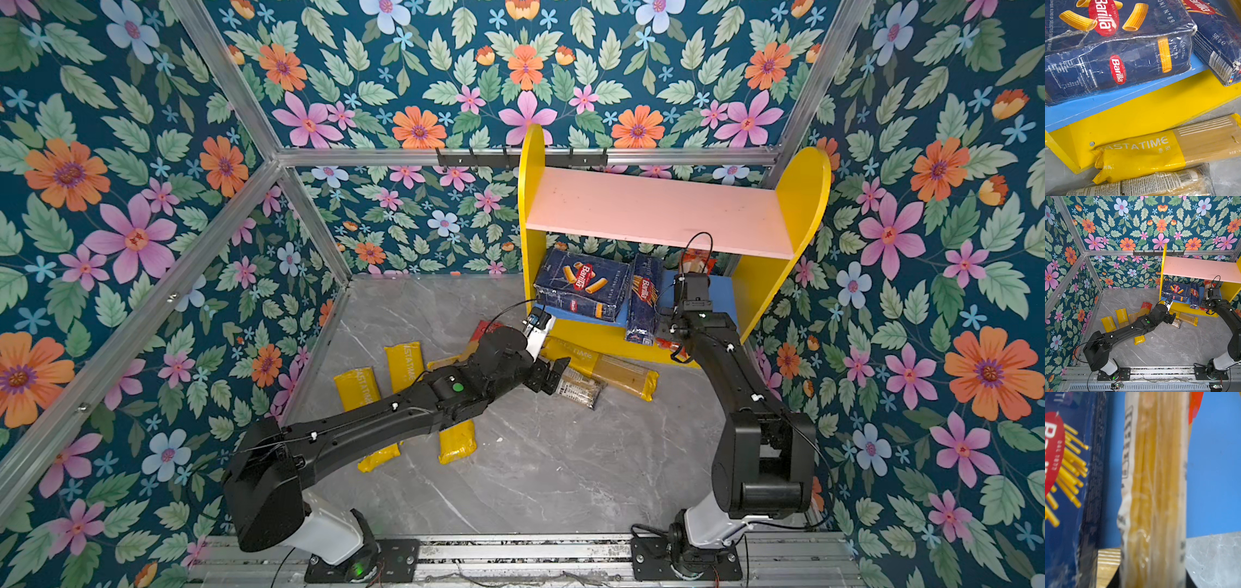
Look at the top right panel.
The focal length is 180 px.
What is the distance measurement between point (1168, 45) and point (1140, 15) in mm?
54

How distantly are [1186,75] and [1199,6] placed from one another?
104mm

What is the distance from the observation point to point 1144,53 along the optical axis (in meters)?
0.216

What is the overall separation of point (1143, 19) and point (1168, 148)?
0.636 ft

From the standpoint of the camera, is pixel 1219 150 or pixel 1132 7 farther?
pixel 1219 150

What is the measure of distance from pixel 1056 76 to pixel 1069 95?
29 millimetres

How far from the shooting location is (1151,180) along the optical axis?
0.279 meters

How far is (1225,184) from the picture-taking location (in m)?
0.298

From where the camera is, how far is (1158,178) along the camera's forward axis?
28.3 cm

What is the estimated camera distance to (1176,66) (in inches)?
9.32

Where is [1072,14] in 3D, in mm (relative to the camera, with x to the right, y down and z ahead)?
(-87, -97, 248)

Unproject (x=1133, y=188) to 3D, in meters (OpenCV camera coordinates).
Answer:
(-0.014, 0.130, 0.273)

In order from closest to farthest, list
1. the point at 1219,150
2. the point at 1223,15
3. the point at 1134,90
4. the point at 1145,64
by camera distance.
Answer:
the point at 1145,64 < the point at 1134,90 < the point at 1223,15 < the point at 1219,150

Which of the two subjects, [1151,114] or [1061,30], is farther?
[1151,114]

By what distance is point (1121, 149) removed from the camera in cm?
30.4

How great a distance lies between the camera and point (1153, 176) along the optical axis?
28.5 cm

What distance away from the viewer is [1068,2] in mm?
265

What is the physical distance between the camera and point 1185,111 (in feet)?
1.265

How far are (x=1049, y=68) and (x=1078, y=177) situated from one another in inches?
8.33

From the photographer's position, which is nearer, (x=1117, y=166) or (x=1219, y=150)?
(x=1117, y=166)

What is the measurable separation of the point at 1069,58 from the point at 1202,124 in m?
0.260

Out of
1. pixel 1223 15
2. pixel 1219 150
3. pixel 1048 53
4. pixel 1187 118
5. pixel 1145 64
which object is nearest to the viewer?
pixel 1048 53

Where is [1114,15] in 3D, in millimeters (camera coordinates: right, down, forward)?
(-34, -94, 238)
